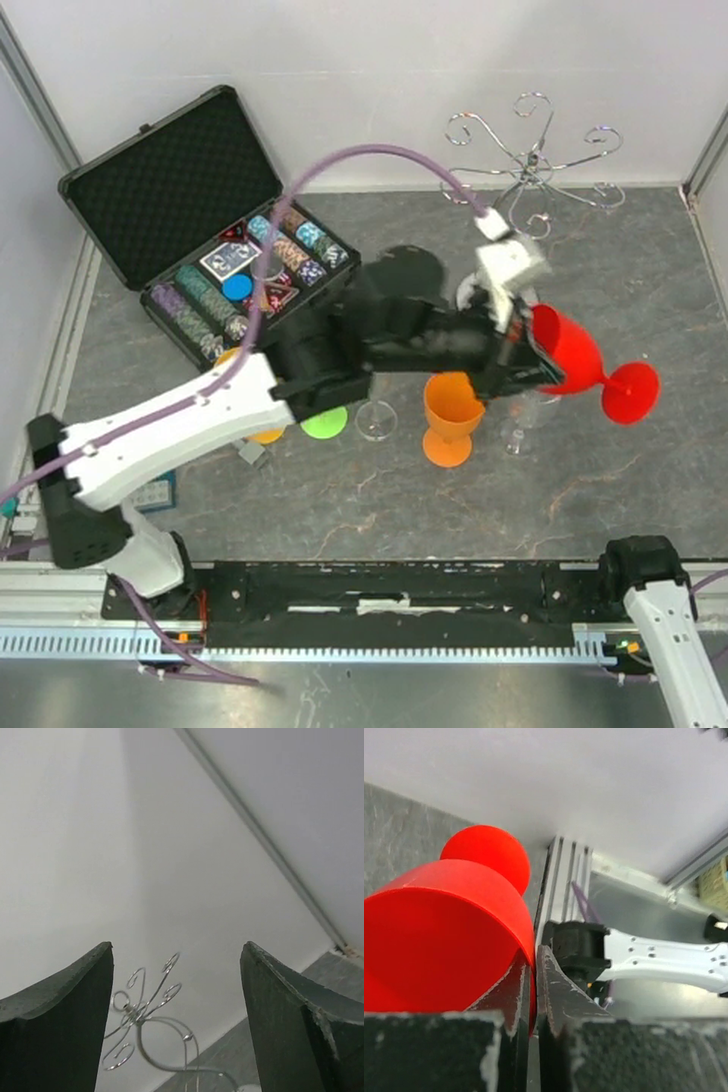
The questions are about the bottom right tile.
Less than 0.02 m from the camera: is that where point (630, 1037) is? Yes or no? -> no
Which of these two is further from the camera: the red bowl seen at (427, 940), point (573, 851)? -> That would be point (573, 851).
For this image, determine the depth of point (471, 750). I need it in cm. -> Somewhere near 56.2 cm.
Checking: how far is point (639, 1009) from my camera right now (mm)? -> Approximately 588 mm.
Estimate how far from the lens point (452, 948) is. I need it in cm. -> Somewhere near 15.3 cm.
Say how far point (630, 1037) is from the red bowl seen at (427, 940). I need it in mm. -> 133 mm
